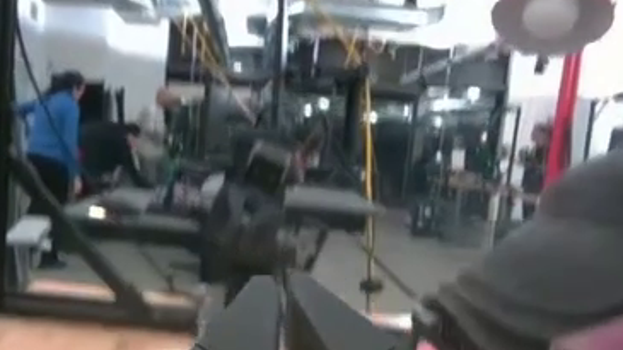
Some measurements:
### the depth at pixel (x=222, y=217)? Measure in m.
0.574 metres

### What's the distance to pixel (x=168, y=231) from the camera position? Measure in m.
1.279 metres

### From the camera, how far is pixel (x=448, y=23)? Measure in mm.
5118 millimetres

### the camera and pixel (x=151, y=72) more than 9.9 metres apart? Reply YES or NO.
NO

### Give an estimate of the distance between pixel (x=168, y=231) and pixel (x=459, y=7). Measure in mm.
4444 millimetres

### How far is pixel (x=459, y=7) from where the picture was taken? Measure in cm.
510.9 centimetres

